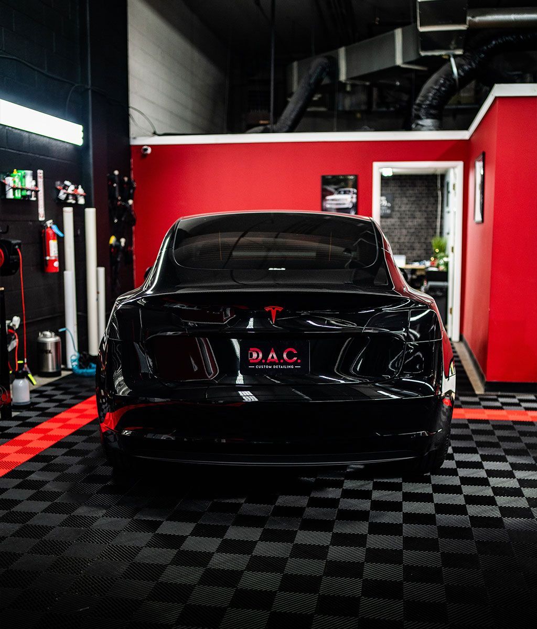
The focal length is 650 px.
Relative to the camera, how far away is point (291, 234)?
3.14 meters

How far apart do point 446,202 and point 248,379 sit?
11.8 meters

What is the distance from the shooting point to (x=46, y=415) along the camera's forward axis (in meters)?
4.44

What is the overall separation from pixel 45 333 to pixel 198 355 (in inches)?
148

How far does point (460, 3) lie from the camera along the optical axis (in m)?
6.26

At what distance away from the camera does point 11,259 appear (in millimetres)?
4570

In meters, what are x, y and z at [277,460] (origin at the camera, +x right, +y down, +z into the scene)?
(0.03, 0.54, 2.38)

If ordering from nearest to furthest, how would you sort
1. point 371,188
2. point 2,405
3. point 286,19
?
point 2,405, point 371,188, point 286,19

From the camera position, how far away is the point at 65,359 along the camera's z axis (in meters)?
6.35

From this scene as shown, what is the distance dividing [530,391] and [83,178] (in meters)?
4.73

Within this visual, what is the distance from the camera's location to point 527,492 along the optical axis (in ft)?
9.73

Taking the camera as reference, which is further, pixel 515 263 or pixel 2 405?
pixel 515 263

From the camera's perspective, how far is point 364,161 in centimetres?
802

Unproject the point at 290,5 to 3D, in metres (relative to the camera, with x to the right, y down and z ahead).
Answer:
(0.34, -4.69, 9.81)

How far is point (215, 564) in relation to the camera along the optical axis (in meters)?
2.28

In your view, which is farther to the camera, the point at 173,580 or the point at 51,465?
the point at 51,465

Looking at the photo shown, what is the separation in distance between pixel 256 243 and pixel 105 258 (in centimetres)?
447

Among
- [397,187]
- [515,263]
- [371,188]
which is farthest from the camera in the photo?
[397,187]

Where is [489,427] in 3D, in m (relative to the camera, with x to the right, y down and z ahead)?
(1.40, 0.72, 4.12)

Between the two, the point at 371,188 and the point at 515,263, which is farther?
the point at 371,188

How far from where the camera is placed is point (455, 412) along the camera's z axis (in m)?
4.54

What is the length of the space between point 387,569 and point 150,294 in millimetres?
1350

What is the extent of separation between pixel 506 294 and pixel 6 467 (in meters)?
3.84
